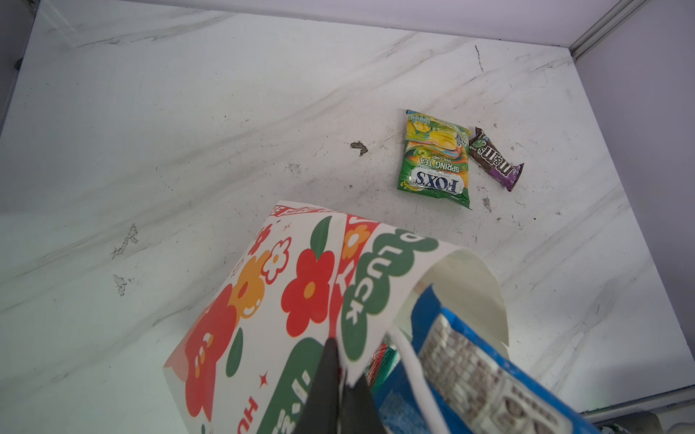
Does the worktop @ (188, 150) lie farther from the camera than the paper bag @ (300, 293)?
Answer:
Yes
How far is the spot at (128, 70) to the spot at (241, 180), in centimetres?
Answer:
26.1 centimetres
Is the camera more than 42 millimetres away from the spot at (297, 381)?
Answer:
Yes
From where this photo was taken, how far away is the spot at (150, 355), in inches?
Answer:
12.1 inches
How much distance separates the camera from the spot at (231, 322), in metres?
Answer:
0.157 metres
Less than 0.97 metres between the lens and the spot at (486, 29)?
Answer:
Yes
